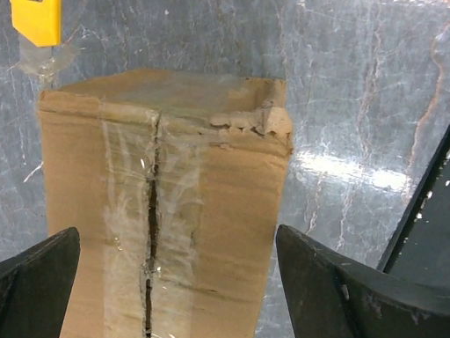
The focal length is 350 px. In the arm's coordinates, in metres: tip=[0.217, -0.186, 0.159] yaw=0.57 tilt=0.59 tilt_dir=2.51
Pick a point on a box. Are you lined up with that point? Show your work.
Box: at (237, 207)
Going straight down, the gripper lands at: (181, 226)
Error right in the picture ≈ 0.025 m
Error up in the picture ≈ 0.011 m
Picture right, in the arm's axes = (cos(yaw), sin(yaw)) = (cos(0.57), sin(0.57)) = (0.842, 0.540)
Picture up, in the arm's axes = (-sin(yaw), cos(yaw)) = (-0.540, 0.842)
Move = error right × picture right + error up × picture up = 0.025 × (0.842, 0.540) + 0.011 × (-0.540, 0.842) = (0.015, 0.023) m
Goal = tip + move = (0.217, -0.186) + (0.015, 0.023) = (0.232, -0.163) m
Distance to move = √(0.015² + 0.023²) = 0.027 m
Lined up (within 0.02 m)? 0.027 ≥ 0.02, so no
